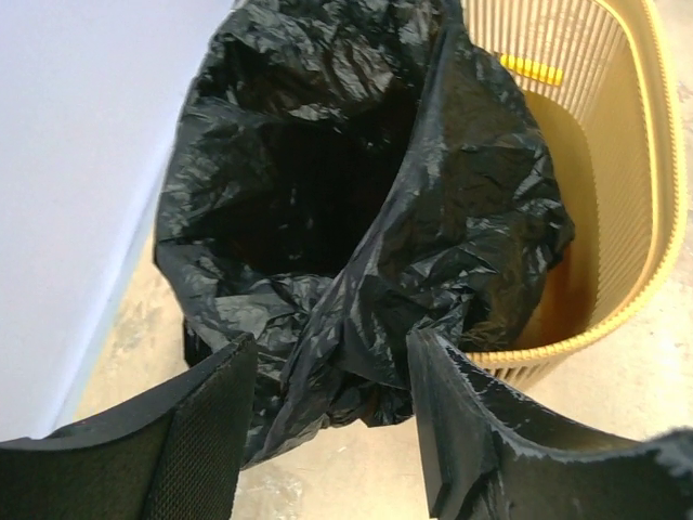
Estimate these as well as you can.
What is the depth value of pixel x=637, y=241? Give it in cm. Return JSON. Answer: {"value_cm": 21}
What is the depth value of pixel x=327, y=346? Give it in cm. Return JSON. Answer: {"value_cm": 16}
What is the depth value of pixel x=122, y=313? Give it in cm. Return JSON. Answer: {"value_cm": 59}
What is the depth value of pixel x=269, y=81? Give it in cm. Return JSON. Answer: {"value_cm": 29}
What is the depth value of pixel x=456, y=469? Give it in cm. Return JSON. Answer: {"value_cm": 9}
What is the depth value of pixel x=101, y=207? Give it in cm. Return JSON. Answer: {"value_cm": 61}
